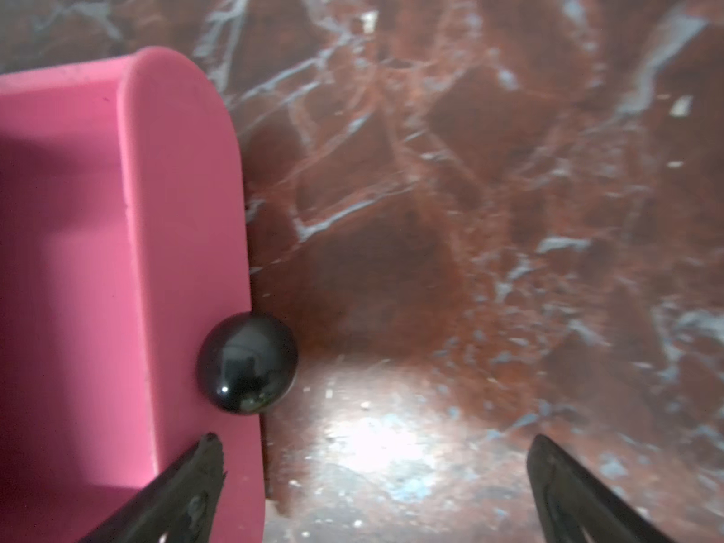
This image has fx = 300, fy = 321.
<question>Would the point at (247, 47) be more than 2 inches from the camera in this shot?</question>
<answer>yes</answer>
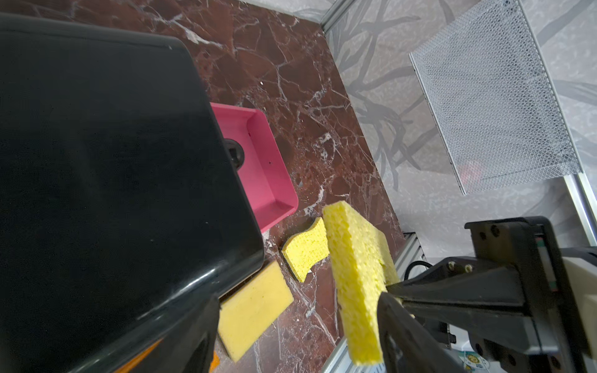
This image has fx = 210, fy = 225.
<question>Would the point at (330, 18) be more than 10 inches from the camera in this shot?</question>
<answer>yes</answer>
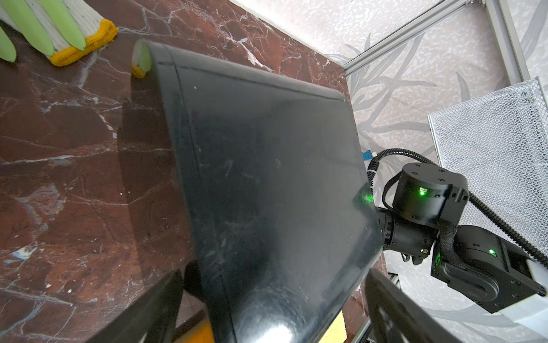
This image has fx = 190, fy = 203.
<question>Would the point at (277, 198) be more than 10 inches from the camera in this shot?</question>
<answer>no</answer>
